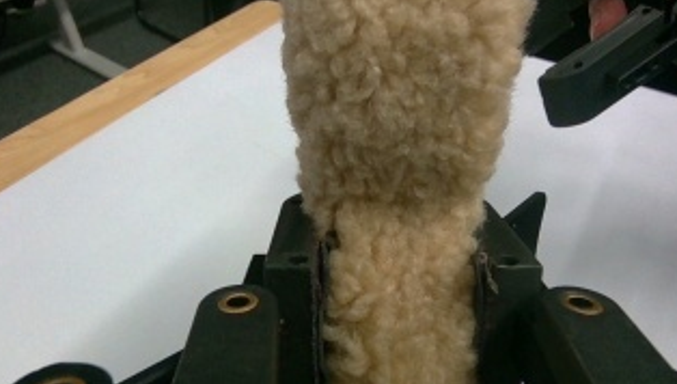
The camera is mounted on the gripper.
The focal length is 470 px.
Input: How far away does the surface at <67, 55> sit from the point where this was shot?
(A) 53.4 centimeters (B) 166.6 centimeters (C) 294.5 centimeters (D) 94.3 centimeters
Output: B
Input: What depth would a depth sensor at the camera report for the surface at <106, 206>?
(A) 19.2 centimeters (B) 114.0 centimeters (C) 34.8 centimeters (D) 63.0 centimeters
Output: C
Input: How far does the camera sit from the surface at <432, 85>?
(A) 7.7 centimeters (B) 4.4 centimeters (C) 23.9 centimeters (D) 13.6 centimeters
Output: A
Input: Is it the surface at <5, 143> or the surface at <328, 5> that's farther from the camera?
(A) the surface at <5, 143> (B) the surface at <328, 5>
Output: A
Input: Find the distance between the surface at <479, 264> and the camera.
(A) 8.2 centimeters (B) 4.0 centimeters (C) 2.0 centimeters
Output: A
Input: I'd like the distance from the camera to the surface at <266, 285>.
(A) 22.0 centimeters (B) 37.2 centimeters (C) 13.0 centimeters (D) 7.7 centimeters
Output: D
